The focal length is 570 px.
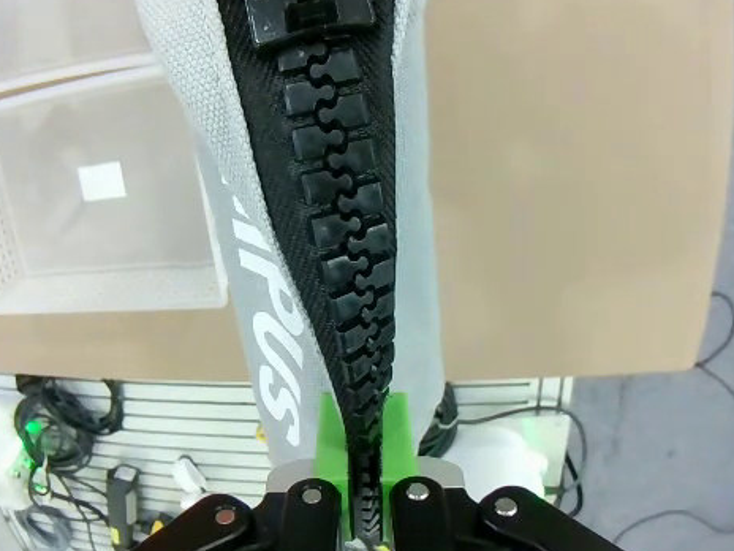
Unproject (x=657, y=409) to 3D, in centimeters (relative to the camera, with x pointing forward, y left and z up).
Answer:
(160.3, -90.2, -41.8)

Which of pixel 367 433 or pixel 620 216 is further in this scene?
pixel 620 216

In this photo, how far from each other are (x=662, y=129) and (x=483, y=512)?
0.49 meters

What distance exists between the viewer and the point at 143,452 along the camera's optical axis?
0.84 metres

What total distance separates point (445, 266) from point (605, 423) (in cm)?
135.3

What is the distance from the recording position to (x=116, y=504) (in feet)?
2.77

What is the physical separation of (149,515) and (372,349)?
956 mm

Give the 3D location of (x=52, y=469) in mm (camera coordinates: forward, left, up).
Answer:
(822, 521, -325)

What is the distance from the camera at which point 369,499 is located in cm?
12.7

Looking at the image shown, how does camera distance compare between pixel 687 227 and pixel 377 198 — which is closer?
pixel 377 198

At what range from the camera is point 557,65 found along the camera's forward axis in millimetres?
465

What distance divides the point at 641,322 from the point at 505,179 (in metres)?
0.21

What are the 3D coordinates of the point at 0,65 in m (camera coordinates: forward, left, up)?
(0.483, 0.379, 0.215)

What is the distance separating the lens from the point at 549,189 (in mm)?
509

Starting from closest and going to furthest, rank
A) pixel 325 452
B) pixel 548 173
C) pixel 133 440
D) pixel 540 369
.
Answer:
1. pixel 325 452
2. pixel 548 173
3. pixel 540 369
4. pixel 133 440

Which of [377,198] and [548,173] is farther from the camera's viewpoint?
[548,173]

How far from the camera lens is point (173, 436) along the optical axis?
0.82m

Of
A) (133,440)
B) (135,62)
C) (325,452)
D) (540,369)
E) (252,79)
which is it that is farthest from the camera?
(133,440)

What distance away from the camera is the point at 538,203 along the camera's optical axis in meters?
0.52

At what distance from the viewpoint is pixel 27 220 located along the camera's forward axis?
551 millimetres

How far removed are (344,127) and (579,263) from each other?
49.1 cm

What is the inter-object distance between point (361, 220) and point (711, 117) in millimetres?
516

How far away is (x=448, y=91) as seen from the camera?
48.1 centimetres
